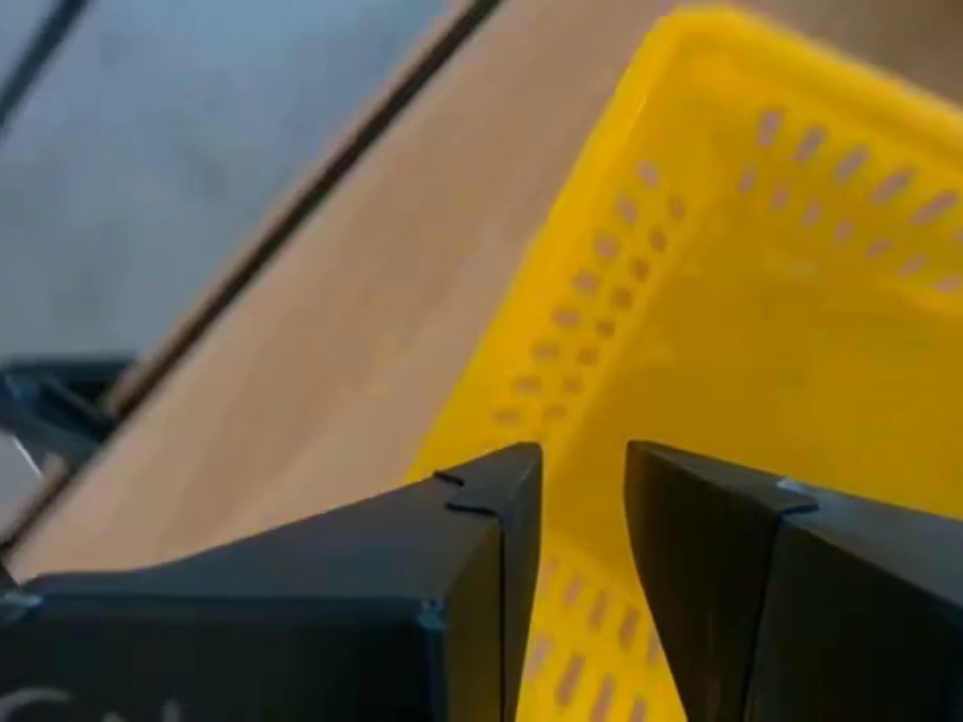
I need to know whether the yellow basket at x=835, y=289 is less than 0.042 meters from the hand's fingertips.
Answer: No
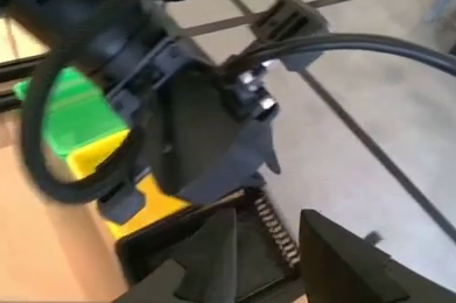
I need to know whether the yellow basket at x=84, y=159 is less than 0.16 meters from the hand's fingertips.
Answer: No
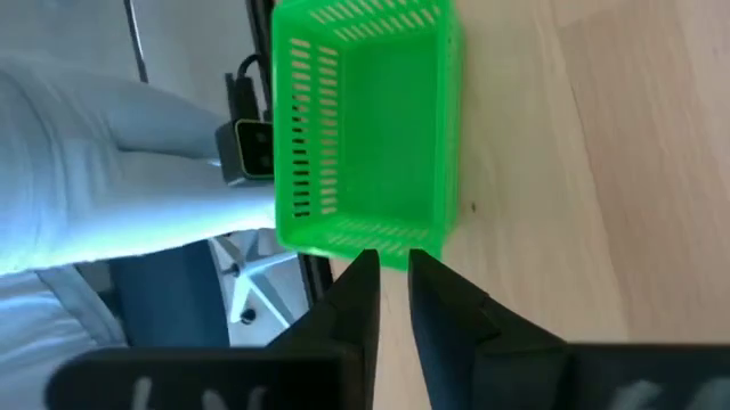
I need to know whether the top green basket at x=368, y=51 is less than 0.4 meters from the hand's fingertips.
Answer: Yes
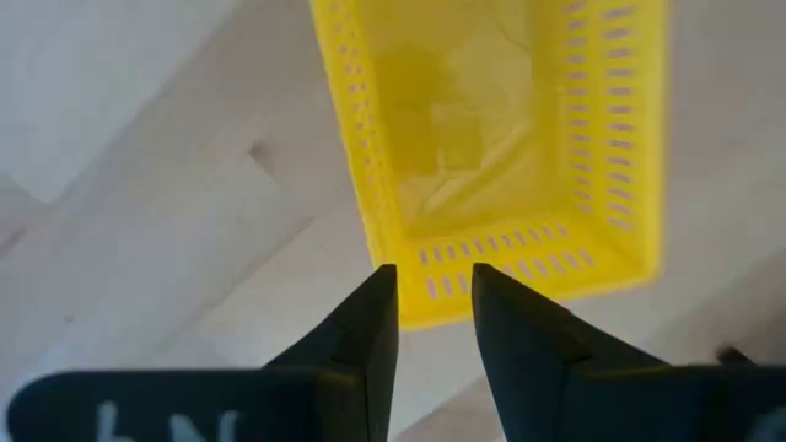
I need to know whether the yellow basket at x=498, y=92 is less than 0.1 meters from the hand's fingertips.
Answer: No
